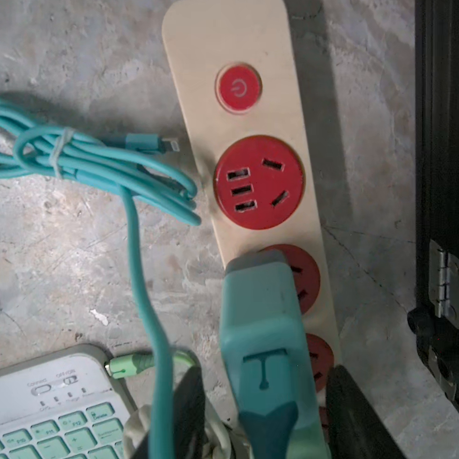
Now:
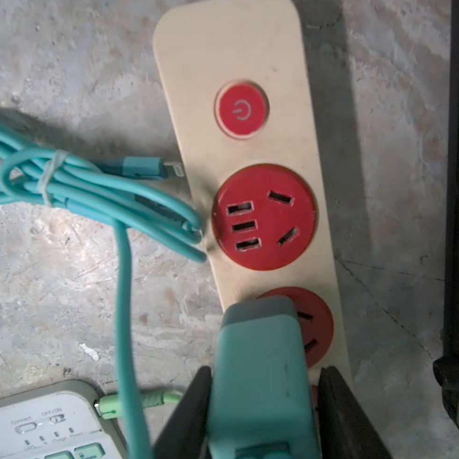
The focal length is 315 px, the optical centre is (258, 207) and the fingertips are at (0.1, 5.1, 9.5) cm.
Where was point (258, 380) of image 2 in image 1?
[256, 308]
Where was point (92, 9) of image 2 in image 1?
[102, 2]
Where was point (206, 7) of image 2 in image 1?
[206, 0]
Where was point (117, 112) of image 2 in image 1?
[124, 94]
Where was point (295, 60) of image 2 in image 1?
[284, 45]
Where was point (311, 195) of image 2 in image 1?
[299, 162]
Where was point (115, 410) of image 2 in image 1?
[124, 369]
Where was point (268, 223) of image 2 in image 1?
[262, 187]
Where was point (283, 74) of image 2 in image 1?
[274, 57]
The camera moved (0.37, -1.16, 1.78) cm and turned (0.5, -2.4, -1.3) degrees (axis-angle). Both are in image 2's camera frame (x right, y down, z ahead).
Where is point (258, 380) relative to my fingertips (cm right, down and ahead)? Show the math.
Same point in image 1: (256, 308)
Lens distortion: small
With the camera's turn undone = (256, 308) rotated by (-0.5, 2.4, 1.3) degrees = (267, 311)
Disparity in y = 311 - 380 = -69 px
Pixels from centre = 311 - 207 = 104 px
Depth = (focal length * move down - pixels from centre * move ahead) / disparity = (315 * (-1.16) - 104 * 1.78) / (-69) = (-365.4 - 185.12) / (-69) = -550.52 / (-69) = 8.0 cm
Right of the camera ~ 0.0 cm
Down from the camera ~ 4.1 cm
Offset = (right, down, depth) - fingertips = (0.0, 4.1, 8.0) - (0.1, 5.1, 9.5) = (-0.1, -1.0, -1.5) cm
Between the fingers? maybe
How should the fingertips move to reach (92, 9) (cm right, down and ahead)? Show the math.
Same point in image 1: (102, 2)
Lens distortion: small
With the camera's turn undone = (102, 2) rotated by (-0.5, 2.4, 1.3) degrees = (123, 7)
Disparity in x = 123 - 92 = 31 px
Pixels from centre = 123 - 258 = -135 px
Depth = (focal length * move right - pixels from centre * move ahead) / disparity = (315 * 0.37 - (-135) * 1.78) / 31 = (116.55 - (-240.3)) / 31 = 356.85 / 31 = 11.5 cm
Right of the camera ~ -6.1 cm
Down from the camera ~ -6.7 cm
Offset = (right, down, depth) - fingertips = (-6.1, -6.7, 11.5) - (0.1, 5.1, 9.5) = (-6.2, -11.8, 2.0) cm
Between the fingers? no
